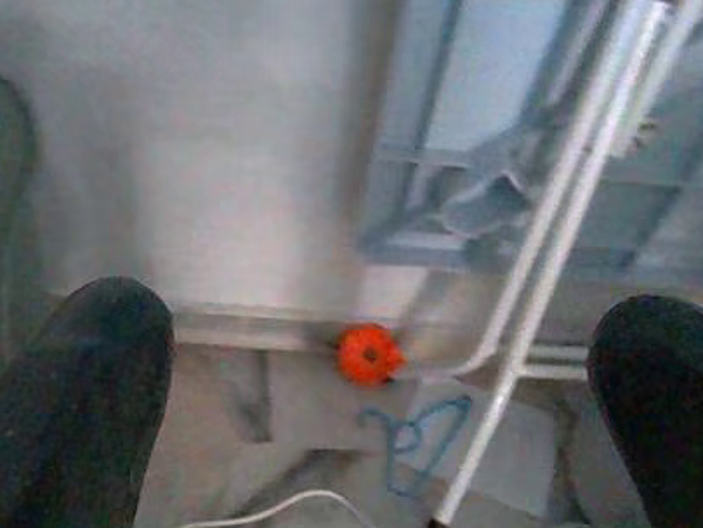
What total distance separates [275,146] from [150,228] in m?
0.237

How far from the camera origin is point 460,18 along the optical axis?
2.434ft

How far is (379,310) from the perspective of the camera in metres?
1.157

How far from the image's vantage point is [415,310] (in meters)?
1.158

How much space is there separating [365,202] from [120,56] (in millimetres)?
350

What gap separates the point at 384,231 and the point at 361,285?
0.202 m

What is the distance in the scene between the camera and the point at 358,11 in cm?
83.5

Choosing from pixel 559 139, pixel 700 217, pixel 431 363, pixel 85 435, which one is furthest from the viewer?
pixel 431 363

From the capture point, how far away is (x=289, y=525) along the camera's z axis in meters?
0.965

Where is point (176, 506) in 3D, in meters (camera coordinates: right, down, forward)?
(-0.241, 0.333, 0.963)

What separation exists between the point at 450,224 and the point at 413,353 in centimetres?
36.8

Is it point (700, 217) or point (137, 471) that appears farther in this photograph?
point (700, 217)

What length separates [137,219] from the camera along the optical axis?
3.350ft

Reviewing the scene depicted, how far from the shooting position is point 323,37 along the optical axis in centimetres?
85.4

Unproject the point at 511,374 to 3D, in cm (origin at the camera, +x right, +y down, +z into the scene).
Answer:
(21.1, 14.6, 93.9)

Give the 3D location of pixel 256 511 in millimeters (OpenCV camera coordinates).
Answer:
(-132, 343, 972)

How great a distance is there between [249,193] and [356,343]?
309 millimetres

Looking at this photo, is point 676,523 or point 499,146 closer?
point 676,523

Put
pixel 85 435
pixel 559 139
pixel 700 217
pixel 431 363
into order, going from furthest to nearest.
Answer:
1. pixel 431 363
2. pixel 700 217
3. pixel 559 139
4. pixel 85 435

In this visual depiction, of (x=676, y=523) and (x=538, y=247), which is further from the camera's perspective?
(x=538, y=247)

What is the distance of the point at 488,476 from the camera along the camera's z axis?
1040mm

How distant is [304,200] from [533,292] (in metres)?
0.342

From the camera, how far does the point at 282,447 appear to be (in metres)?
1.054
